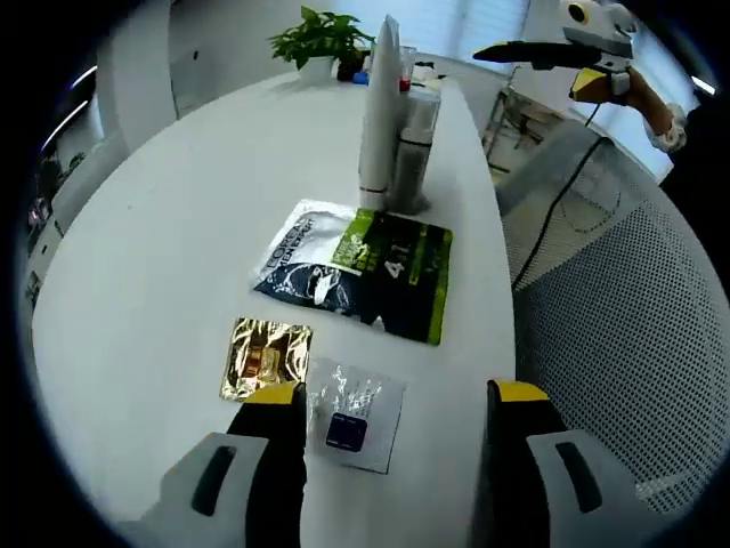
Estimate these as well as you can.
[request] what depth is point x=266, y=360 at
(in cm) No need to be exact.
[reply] Depth: 14 cm.
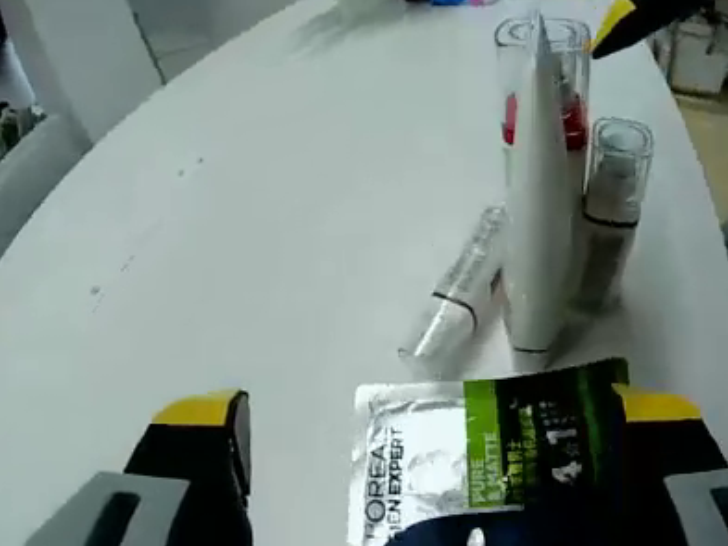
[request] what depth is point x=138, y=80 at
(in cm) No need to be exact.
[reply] Depth: 226 cm.
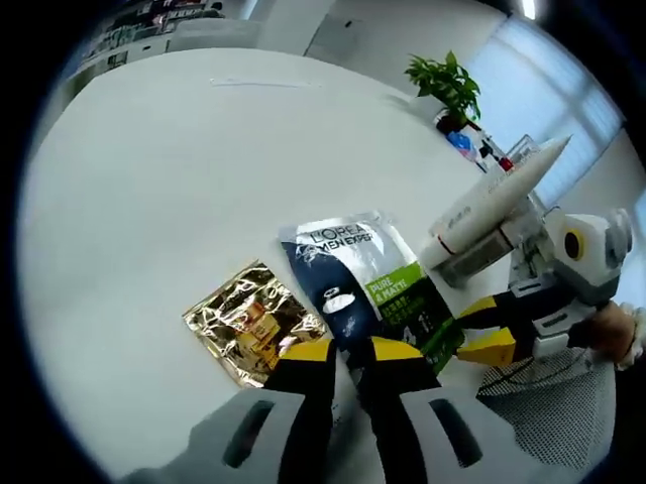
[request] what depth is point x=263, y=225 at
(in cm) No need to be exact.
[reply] Depth: 15 cm.
